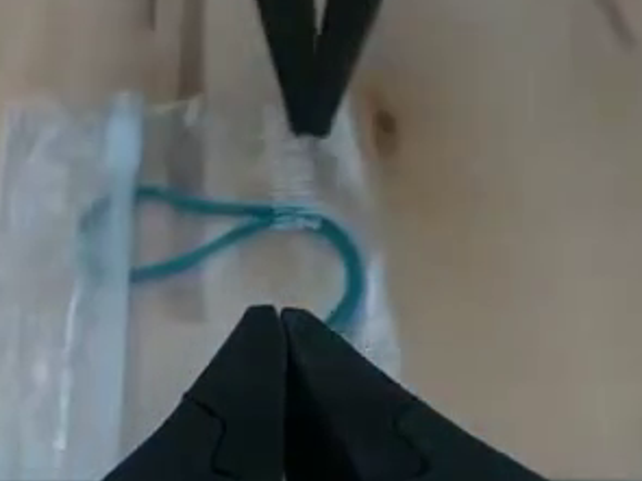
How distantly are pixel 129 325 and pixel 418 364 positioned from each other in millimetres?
71

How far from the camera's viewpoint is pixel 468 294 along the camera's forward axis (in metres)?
0.177

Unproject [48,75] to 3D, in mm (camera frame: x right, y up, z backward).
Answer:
(-86, 52, -212)

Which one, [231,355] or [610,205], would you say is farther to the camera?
[610,205]

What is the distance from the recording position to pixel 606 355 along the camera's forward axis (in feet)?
0.556

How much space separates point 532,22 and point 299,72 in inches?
3.71

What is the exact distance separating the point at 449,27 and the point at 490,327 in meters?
0.095

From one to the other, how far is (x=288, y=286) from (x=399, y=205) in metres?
0.037

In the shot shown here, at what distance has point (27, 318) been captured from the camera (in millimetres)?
173

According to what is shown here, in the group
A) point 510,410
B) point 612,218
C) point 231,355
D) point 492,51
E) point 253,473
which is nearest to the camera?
point 253,473

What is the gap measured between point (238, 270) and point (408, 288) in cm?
4.2

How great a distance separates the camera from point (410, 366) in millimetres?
168

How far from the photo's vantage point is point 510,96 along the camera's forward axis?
0.204 metres

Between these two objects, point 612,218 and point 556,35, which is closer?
point 612,218

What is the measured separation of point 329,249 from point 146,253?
1.88 inches

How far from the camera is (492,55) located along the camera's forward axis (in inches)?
8.32

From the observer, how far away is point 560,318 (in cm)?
17.4

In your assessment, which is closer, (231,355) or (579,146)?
(231,355)

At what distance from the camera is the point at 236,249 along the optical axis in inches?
7.20

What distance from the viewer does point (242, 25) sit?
0.219 meters

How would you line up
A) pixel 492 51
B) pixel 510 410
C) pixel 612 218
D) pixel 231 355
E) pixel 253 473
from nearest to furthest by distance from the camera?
pixel 253 473 < pixel 231 355 < pixel 510 410 < pixel 612 218 < pixel 492 51

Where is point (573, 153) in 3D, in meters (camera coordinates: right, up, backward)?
(0.065, 0.023, -0.195)

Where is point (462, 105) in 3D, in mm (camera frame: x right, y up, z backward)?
(38, 38, -203)
